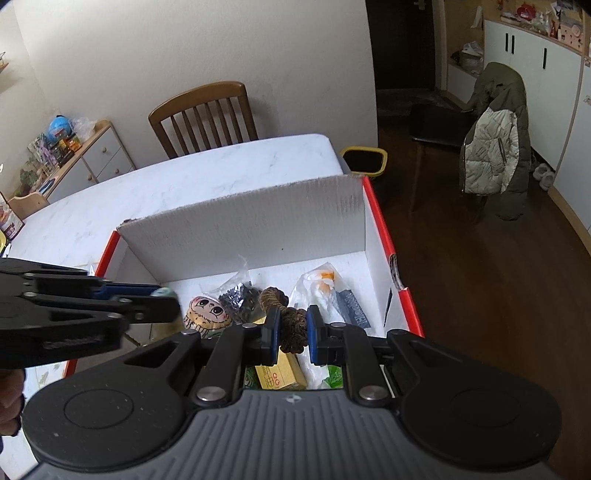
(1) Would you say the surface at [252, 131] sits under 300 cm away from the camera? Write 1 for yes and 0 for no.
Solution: 1
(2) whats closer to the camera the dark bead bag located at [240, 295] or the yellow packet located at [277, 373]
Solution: The yellow packet is closer to the camera.
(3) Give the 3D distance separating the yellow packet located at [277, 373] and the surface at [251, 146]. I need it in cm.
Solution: It's about 46.2 cm.
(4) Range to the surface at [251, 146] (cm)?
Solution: Around 54.5 cm.
